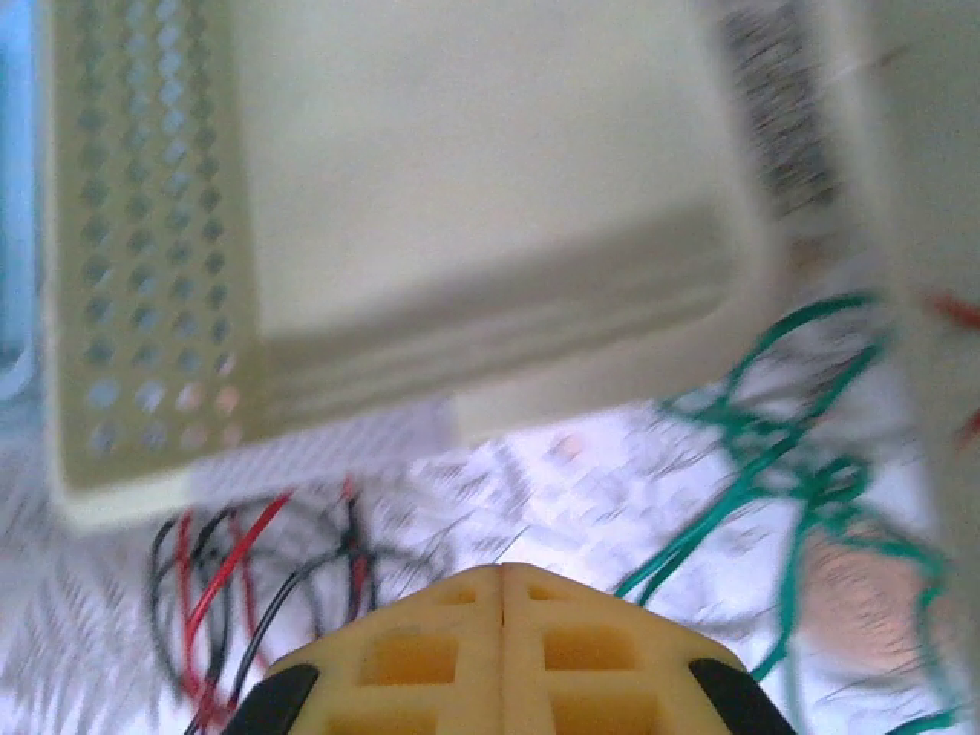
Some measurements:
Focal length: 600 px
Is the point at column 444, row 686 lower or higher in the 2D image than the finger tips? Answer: The point at column 444, row 686 is lower in the 2D image.
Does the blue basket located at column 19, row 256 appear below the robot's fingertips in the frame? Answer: No.
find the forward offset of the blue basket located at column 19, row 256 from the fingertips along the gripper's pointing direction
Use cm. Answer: 29.2 cm in the pointing direction.
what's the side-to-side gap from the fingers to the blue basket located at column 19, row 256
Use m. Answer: About 0.292 m left.
